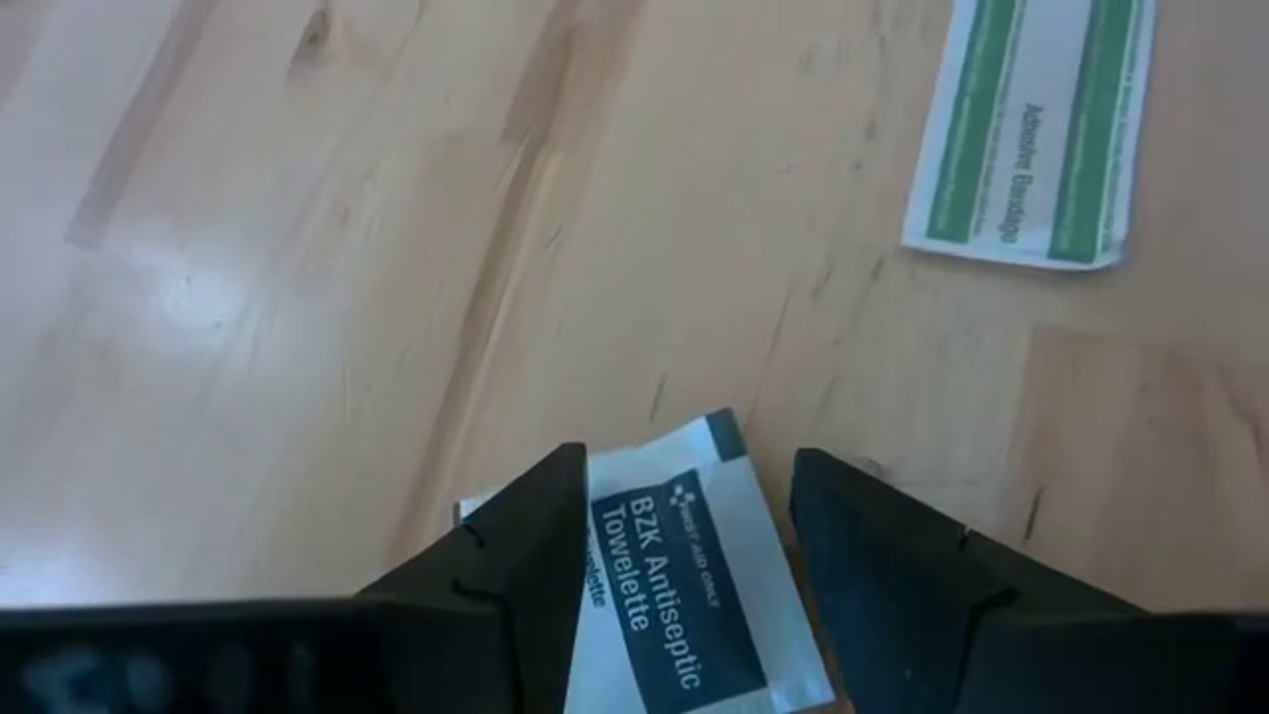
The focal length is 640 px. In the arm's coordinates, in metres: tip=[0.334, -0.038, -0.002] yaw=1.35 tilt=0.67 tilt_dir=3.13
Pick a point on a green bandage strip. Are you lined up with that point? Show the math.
Green bandage strip: at (1032, 119)
Going straight down, the gripper lands at: (699, 474)
Gap right in the picture ≈ 0.056 m
Gap up in the picture ≈ 0.055 m
Picture right, in the arm's axes = (cos(yaw), sin(yaw)) = (cos(1.35), sin(1.35)) = (0.219, 0.976)
Picture up, in the arm's axes = (-sin(yaw), cos(yaw)) = (-0.976, 0.219)
Move = gap right · picture right + gap up · picture up = 0.056 · (0.219, 0.976) + 0.055 · (-0.976, 0.219) = (-0.041, 0.067) m
Goal = tip + move = (0.334, -0.038) + (-0.041, 0.067) = (0.293, 0.029) m
Distance to move = √((-0.041)² + 0.067²) = 0.079 m
Lined up (within 0.02 m)? 0.079 ≥ 0.02, so no
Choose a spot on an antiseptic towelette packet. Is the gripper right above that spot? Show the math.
Antiseptic towelette packet: at (675, 566)
Going straight down, the gripper lands at: (699, 474)
Gap right in the picture ≈ -0.004 m
Gap up in the picture ≈ -0.014 m
Picture right, in the arm's axes = (cos(yaw), sin(yaw)) = (cos(1.35), sin(1.35)) = (0.219, 0.976)
Picture up, in the arm's axes = (-sin(yaw), cos(yaw)) = (-0.976, 0.219)
Move = gap right · picture right + gap up · picture up = -0.004 · (0.219, 0.976) + (-0.014) · (-0.976, 0.219) = (0.013, -0.007) m
Goal = tip + move = (0.334, -0.038) + (0.013, -0.007) = (0.347, -0.045) m
Distance to move = √(0.013² + (-0.007)²) = 0.015 m
Lined up (within 0.02 m)? 0.015 < 0.02, so yes
